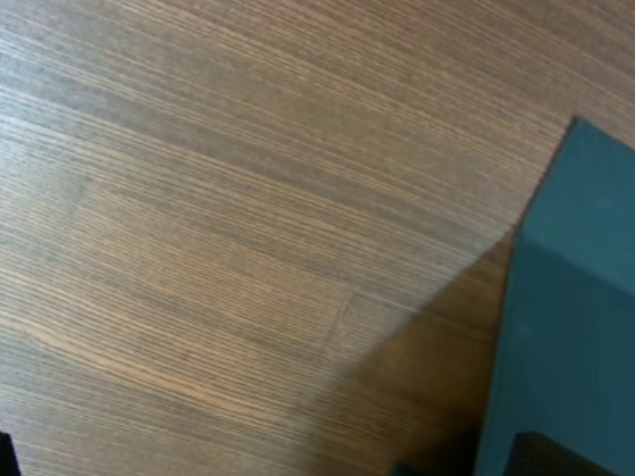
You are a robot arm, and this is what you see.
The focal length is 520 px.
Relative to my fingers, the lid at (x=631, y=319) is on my right.
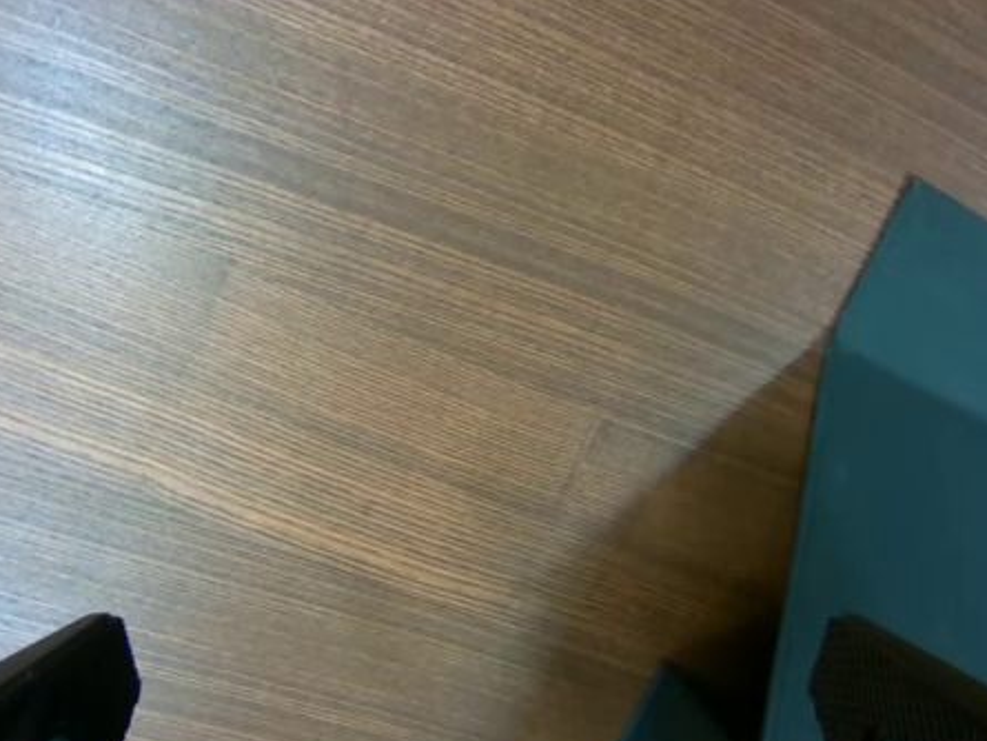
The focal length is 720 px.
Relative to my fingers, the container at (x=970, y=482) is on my right.
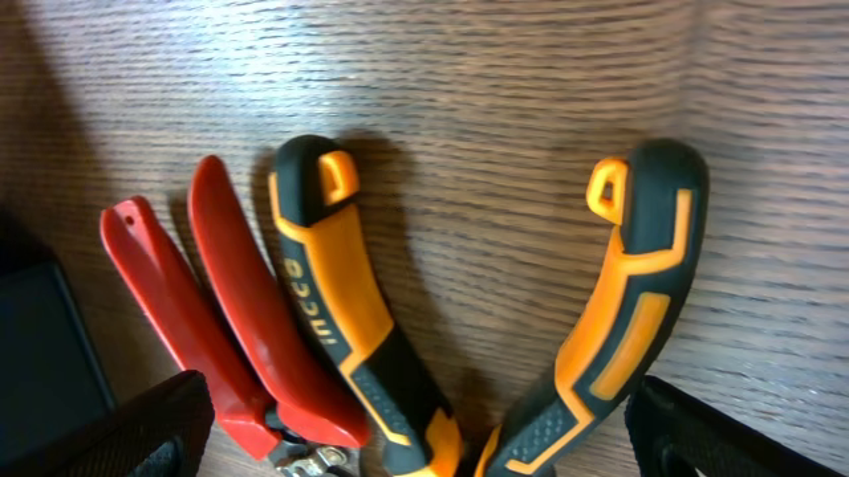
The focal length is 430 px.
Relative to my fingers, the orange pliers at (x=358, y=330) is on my left.
